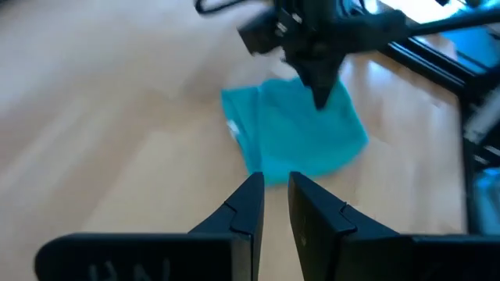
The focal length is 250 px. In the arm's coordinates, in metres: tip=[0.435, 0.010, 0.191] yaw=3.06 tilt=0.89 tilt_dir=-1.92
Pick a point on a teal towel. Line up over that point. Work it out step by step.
Teal towel: at (294, 137)
Going straight down, the gripper lands at: (207, 243)
Gap right in the picture ≈ 0.106 m
Gap up in the picture ≈ 0.138 m
Picture right, in the arm's axes = (cos(yaw), sin(yaw)) = (cos(3.06), sin(3.06)) = (-0.997, 0.082)
Picture up, in the arm's axes = (-sin(yaw), cos(yaw)) = (-0.082, -0.997)
Move = gap right × picture right + gap up × picture up = 0.106 × (-0.997, 0.082) + 0.138 × (-0.082, -0.997) = (-0.117, -0.129) m
Target = tip + move = (0.435, 0.010) + (-0.117, -0.129) = (0.318, -0.119) m
Length of the move = √((-0.117)² + (-0.129)²) = 0.174 m
Lined up before the move (within 0.02 m)? 0.174 ≥ 0.02, so no
